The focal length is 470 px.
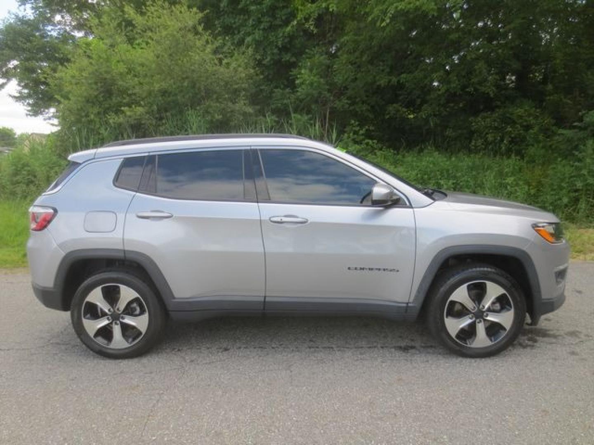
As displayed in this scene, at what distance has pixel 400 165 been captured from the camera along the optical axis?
32.8 ft

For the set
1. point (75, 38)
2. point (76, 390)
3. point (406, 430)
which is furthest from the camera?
point (75, 38)

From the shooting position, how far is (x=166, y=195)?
374 centimetres

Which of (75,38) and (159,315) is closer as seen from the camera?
(159,315)

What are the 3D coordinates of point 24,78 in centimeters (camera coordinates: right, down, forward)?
(-1161, -613, 2022)

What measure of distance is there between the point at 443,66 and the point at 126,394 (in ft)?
34.0

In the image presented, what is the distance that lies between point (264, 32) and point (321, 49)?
1496 millimetres

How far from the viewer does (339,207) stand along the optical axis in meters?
3.66

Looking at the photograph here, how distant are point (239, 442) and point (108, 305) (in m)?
1.68

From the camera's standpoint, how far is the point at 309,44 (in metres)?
12.3

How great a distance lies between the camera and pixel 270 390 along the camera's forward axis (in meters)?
3.27

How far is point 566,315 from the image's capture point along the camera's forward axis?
4.57 meters

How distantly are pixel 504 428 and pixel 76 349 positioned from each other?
332 centimetres

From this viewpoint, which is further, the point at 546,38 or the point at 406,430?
the point at 546,38

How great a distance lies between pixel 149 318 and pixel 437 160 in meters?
7.49

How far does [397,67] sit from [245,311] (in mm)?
9957

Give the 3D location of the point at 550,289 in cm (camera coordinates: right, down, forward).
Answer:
(196, 52, 367)

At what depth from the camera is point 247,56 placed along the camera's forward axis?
1152cm

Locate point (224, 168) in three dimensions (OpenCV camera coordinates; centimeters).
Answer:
(-58, -43, 380)

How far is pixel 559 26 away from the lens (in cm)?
1100

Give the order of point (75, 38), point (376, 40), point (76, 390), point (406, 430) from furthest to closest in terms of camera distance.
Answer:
point (75, 38) → point (376, 40) → point (76, 390) → point (406, 430)

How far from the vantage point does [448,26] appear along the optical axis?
10.7 m

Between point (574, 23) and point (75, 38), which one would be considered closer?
point (574, 23)
